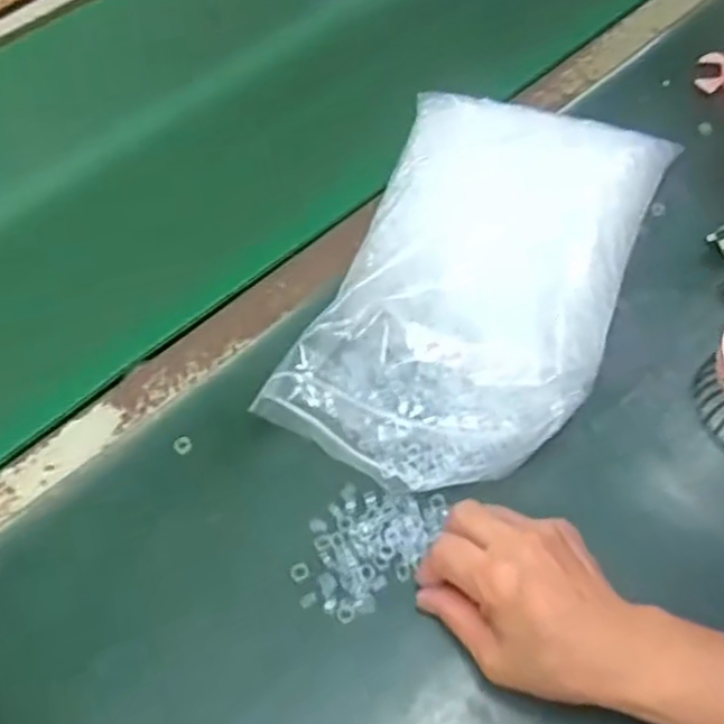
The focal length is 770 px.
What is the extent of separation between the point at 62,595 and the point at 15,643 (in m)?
0.03

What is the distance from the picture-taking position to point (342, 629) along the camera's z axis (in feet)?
1.38

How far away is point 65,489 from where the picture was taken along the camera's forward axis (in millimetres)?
483

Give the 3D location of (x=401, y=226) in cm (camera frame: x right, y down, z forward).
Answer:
(2.8, -9.2, 51.4)

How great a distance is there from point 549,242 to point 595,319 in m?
0.06

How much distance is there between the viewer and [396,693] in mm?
404

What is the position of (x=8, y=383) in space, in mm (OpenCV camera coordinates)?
(-278, 16, 631)

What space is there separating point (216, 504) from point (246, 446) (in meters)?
0.04

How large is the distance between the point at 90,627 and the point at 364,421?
19.0 cm

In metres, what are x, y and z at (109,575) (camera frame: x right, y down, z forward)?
(-0.143, 0.121, 0.457)

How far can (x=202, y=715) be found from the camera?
16.09 inches

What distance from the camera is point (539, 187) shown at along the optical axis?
1.605 feet

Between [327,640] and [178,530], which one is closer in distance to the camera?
[327,640]

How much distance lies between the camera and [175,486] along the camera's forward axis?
477 mm

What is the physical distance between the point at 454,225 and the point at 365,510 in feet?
0.63

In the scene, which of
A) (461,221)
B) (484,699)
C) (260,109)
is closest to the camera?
(484,699)

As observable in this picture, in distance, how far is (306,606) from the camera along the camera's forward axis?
1.395ft

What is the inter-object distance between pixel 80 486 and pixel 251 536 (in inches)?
4.44

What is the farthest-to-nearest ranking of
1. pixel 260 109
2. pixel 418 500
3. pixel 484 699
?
pixel 260 109
pixel 418 500
pixel 484 699

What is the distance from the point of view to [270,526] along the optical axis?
456 millimetres

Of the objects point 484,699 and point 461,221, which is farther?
point 461,221

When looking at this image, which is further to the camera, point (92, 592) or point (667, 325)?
point (667, 325)

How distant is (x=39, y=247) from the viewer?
25.17 inches
